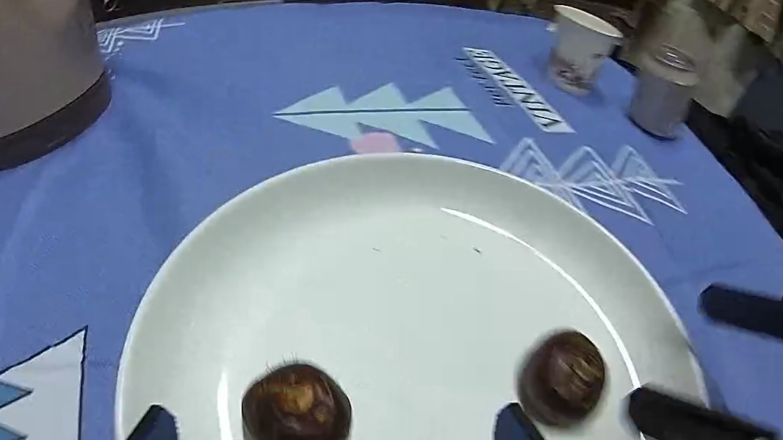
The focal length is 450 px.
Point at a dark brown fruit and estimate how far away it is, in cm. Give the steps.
Position in the image: (296, 412)
Edges: (242, 414), (350, 414)
Span in the image = 350 - 242 = 108 px
Actual span ~ 3.9 cm
Distance = focal length * actual span / span in the image = 450 * 3.9 / 108 = 16.2 cm
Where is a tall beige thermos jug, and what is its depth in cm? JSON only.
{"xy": [34, 87], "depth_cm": 26.1}
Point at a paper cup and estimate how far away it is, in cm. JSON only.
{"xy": [585, 41], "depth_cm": 35.4}
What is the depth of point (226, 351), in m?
0.191
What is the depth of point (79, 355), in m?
0.196
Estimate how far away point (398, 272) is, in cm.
22.8
